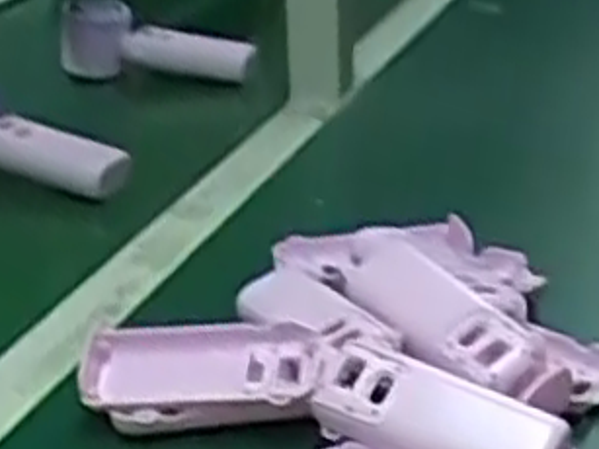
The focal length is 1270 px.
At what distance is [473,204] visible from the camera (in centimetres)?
136.0

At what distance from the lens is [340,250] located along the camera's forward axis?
703mm

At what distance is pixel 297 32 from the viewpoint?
3.203ft

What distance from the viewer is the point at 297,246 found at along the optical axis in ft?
2.336

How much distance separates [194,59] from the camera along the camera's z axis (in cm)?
106.1

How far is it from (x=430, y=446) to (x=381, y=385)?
3.4 cm

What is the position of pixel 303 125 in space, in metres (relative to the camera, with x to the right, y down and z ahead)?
(0.002, -0.070, 0.908)

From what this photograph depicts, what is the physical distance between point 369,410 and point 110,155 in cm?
35.4

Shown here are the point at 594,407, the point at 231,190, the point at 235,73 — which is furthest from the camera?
the point at 235,73

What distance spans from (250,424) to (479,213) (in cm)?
84.6

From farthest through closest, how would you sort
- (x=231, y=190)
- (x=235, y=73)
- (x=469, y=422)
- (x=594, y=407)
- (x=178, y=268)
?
(x=235, y=73)
(x=231, y=190)
(x=178, y=268)
(x=594, y=407)
(x=469, y=422)

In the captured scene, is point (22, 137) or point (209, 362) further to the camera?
point (22, 137)

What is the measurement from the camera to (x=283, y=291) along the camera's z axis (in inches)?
25.39

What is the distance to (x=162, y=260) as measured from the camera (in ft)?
2.351

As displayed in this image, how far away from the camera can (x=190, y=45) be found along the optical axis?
1.043 meters

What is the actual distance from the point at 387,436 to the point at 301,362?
0.066 meters

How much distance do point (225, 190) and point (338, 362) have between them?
0.858 feet

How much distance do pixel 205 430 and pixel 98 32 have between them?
55.9 centimetres

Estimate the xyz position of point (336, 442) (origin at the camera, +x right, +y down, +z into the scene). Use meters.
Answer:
(0.016, 0.093, 0.541)

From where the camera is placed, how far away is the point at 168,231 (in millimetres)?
752

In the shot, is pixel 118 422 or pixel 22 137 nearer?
pixel 118 422

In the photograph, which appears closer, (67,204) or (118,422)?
(118,422)

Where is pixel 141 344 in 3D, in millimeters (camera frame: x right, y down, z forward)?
(-73, 55, 584)
